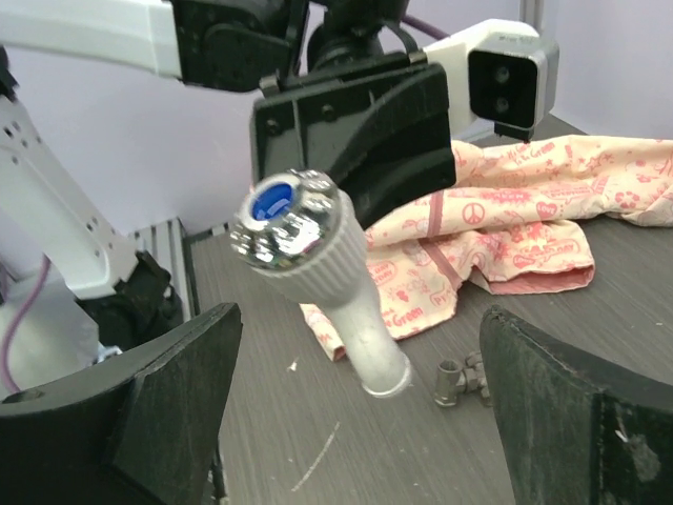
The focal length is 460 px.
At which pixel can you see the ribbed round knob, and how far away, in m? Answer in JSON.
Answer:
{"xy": [288, 226], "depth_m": 0.134}

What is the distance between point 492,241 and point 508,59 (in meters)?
0.371

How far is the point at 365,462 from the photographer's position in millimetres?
439

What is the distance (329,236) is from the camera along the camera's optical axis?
135mm

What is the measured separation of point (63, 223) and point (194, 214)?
415mm

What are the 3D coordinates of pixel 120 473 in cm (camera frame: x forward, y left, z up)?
(8.0, 3.7, -3.8)

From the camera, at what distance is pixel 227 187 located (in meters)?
0.838

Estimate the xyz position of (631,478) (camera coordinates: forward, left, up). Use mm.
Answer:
(62, -42, -32)

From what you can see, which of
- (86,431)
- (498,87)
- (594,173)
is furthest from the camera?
(594,173)

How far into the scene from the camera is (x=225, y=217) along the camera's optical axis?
2.862 ft

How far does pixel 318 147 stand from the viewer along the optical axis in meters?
0.217

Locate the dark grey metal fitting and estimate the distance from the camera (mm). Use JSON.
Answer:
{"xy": [460, 380], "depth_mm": 447}

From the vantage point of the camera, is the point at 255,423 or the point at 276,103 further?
the point at 255,423

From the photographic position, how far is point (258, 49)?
0.289 m

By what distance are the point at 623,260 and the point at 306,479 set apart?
1.498ft

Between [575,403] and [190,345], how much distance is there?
0.084 meters

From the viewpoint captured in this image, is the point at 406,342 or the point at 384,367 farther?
the point at 406,342

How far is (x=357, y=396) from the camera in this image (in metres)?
0.495

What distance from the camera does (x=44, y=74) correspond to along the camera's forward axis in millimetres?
650
